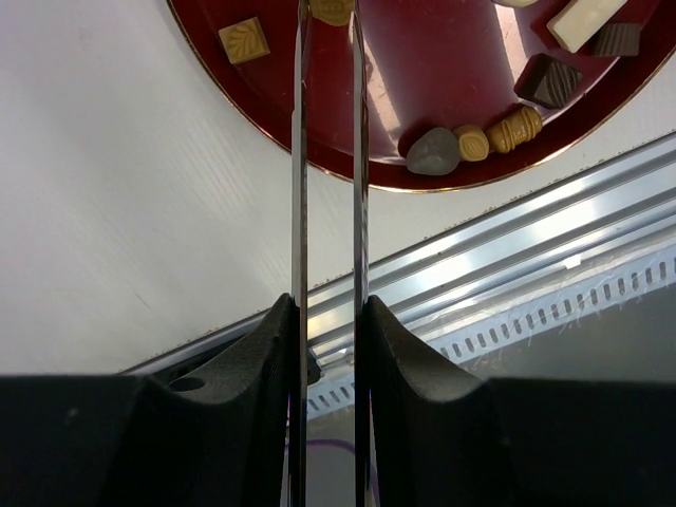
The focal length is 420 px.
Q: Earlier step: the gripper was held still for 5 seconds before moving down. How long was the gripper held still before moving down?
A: 5 seconds
Q: Looking at the image, is the plate @ (423,74) situated on the gripper's left or right?
A: right
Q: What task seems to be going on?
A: Picking up a small chocolate-like piece
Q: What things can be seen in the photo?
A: Gripper fingers, red plate, chocolate-like pieces, white surface, metal rail
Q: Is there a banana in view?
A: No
